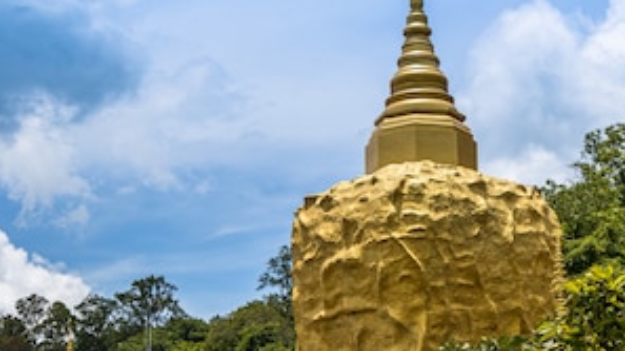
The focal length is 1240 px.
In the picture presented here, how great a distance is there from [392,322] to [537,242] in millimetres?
1940

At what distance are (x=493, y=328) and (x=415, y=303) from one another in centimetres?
89

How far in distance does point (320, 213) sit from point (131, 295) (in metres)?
56.3

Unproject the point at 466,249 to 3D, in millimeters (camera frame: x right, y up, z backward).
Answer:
(1655, -794, -13402)

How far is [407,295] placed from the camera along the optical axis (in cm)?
1331

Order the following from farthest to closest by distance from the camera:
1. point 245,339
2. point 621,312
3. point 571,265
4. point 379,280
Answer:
point 245,339 > point 571,265 > point 379,280 > point 621,312

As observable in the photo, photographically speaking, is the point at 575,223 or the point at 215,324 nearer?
the point at 575,223

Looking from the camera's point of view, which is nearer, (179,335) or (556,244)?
(556,244)

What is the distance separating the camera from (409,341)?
13294 millimetres

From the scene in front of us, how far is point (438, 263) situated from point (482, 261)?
51 centimetres

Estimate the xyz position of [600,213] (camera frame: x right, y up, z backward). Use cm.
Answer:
(752, -99, -3250)

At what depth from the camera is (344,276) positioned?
13672mm

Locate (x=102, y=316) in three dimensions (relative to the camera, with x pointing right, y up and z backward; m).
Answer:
(-12.28, -8.23, -72.22)

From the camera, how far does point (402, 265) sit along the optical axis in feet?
43.8

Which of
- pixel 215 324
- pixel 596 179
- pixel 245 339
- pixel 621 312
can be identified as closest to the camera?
pixel 621 312

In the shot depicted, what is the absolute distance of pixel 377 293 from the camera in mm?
13415

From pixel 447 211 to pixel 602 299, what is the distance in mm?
6628

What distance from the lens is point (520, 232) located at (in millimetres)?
13826

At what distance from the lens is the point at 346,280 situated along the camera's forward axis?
13657mm

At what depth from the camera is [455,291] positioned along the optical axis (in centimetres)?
1333

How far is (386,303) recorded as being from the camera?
13387mm

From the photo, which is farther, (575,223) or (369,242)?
(575,223)

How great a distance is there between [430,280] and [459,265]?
0.36 metres
